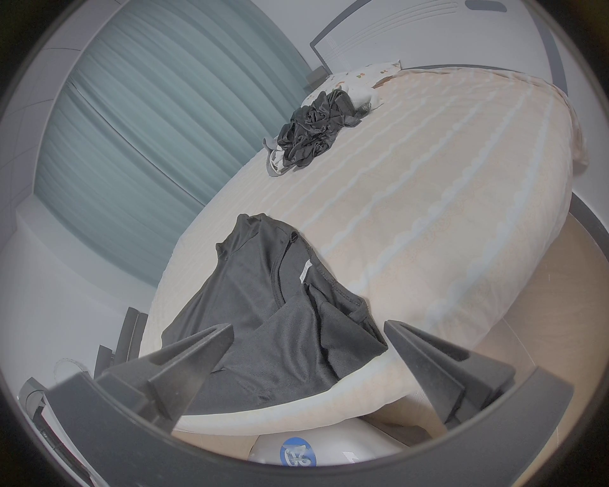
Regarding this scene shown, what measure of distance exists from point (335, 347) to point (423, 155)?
30.5 centimetres

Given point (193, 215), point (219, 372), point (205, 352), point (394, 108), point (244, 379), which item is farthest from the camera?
point (193, 215)

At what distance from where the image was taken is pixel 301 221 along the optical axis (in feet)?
1.001

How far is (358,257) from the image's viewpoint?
0.641 ft

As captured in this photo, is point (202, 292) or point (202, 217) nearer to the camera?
point (202, 292)

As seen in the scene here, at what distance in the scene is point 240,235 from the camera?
0.433 meters

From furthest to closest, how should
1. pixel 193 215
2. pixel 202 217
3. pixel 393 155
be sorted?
1. pixel 193 215
2. pixel 202 217
3. pixel 393 155

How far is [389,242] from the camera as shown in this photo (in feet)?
0.591

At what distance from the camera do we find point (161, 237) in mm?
1585

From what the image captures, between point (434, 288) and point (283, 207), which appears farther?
point (283, 207)

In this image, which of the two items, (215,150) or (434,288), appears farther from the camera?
(215,150)

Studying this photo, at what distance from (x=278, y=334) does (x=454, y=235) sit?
22.7 centimetres

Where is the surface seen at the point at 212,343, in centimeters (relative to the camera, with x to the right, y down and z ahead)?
(-4.5, 4.9, 6.7)

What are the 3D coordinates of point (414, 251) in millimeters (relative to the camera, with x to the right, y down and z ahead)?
(119, 8, 157)

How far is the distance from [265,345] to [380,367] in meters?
0.133

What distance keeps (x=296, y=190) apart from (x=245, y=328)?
314 mm

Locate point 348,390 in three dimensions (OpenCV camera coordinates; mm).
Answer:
(43, 143, 125)

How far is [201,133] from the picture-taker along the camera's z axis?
3.851 feet

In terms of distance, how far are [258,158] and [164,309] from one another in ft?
3.352

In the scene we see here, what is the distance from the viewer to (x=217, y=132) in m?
1.220

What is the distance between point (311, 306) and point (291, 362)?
6.7 centimetres

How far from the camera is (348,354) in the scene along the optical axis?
133 mm

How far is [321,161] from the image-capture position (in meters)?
0.402
